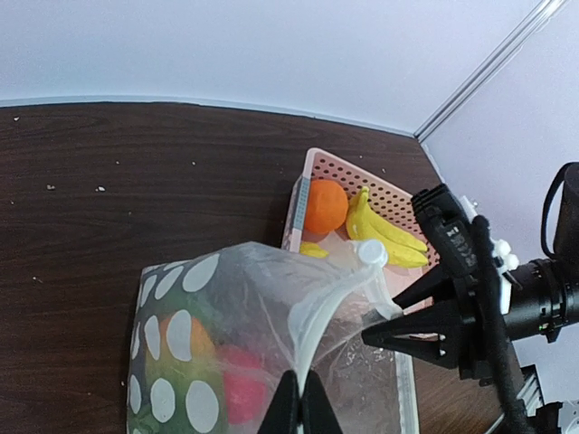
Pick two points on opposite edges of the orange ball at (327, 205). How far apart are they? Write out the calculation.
Real span ~ 7.3 cm
Opposite edges: (323, 233), (331, 181)
Apparent span = sqrt((331 - 323)**2 + (233 - 181)**2) = 53 px
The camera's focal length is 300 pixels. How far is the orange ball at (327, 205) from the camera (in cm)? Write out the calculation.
Depth = focal length * real span / apparent span = 300 * 7.3 / 53 = 41.3 cm
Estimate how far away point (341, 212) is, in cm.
40.6
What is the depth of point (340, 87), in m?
0.582
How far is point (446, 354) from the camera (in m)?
0.193
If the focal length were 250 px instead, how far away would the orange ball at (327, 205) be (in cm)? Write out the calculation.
Depth = focal length * real span / apparent span = 250 * 7.3 / 53 = 34.4 cm
